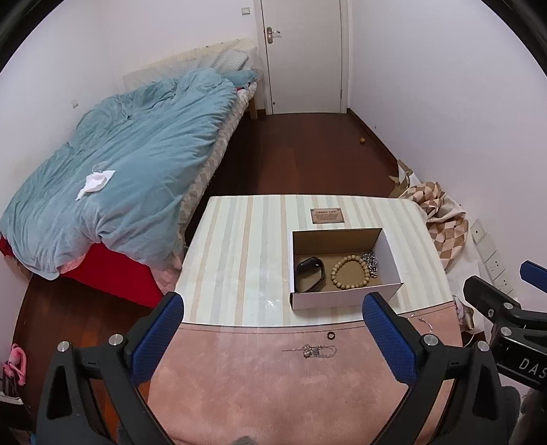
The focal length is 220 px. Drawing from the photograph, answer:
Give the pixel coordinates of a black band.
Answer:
(310,274)

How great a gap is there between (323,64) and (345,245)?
7.447ft

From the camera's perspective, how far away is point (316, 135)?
5.955 ft

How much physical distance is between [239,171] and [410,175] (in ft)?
3.552

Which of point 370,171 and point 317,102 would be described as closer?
point 370,171

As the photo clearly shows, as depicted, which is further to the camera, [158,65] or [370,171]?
[158,65]

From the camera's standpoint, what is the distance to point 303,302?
0.327 m

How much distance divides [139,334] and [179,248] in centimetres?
48.8

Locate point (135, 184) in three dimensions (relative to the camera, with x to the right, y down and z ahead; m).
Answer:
(-0.315, -0.089, 0.421)

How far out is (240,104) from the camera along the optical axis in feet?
4.232

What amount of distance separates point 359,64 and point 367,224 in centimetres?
199.8

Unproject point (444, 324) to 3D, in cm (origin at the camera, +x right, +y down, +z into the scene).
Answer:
(32.6, 18.9, 28.5)

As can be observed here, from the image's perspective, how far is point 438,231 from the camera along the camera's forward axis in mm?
728

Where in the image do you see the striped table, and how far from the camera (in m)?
(234, 259), 0.435 m

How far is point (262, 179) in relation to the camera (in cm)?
139.5

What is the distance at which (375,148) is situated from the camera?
5.367 ft

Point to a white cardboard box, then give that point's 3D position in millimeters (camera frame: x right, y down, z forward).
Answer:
(344, 300), at (115, 123, 322)

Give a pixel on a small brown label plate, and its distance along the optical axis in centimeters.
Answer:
(327,216), 49.9 centimeters

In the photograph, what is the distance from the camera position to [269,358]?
296 millimetres

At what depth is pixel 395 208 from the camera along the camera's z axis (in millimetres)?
504

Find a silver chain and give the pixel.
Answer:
(371, 263)

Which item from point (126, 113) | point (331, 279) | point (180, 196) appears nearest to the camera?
point (331, 279)

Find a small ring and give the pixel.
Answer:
[330, 335]
